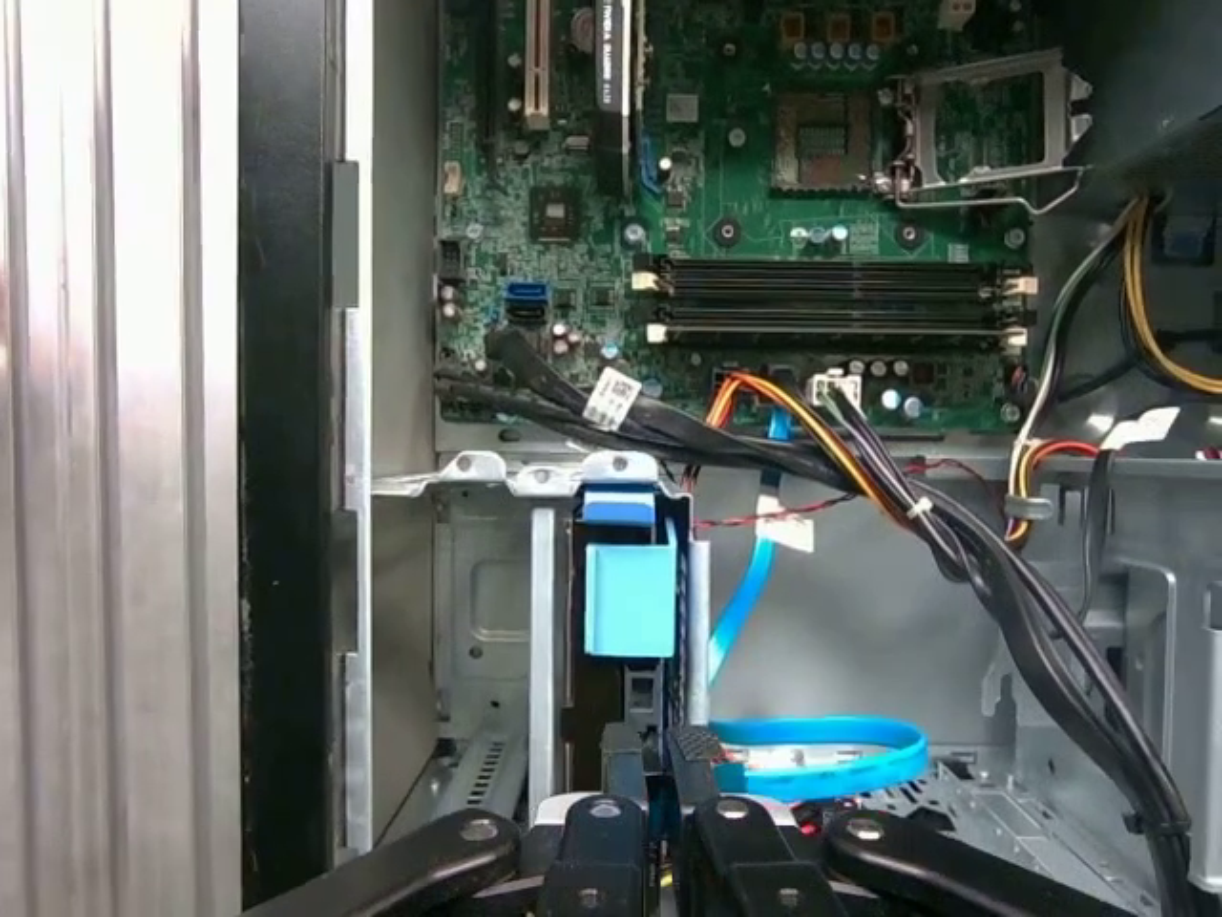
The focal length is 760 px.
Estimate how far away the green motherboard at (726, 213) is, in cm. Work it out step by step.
Physical span ≈ 24.2 cm
Edges: (440, 210), (1026, 218)
Span in the image = √((1026 - 440)² + (218 - 210)²) = 586 px
Distance from the camera = focal length · physical span / span in the image = 760 · 24.2 / 586 = 31.4 cm
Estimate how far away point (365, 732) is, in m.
0.170
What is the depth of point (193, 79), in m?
0.335
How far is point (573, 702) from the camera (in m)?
0.182
